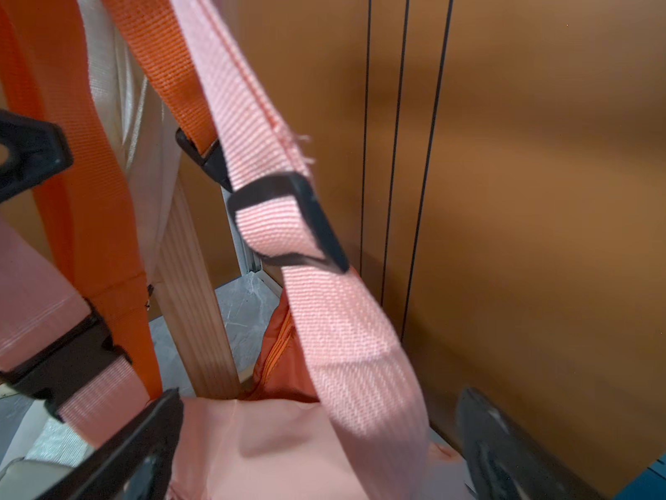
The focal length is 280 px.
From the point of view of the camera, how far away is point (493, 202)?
221mm

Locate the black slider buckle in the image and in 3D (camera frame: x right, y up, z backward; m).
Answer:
(317,217), at (-0.004, 0.007, -0.066)

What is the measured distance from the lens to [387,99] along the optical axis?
0.833 ft

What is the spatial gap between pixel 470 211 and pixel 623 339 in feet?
0.401

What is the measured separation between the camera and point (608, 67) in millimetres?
153

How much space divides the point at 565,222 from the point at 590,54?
0.295 ft

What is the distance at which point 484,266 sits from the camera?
9.67 inches

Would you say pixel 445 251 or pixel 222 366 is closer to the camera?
pixel 445 251

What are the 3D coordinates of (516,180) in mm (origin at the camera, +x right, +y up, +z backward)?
(129, 46, -204)

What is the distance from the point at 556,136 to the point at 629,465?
0.767ft

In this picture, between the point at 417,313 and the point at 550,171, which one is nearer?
the point at 550,171

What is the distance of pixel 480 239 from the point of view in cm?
24.0

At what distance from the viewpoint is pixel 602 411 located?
22.1cm

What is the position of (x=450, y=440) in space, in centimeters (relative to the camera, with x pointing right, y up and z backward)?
(14.9, -22.6, -36.9)

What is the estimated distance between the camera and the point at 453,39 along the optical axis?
0.199 metres

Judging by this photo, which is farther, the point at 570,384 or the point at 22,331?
the point at 570,384

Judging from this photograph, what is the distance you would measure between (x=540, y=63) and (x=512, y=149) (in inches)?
1.86

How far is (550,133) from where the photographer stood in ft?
0.591
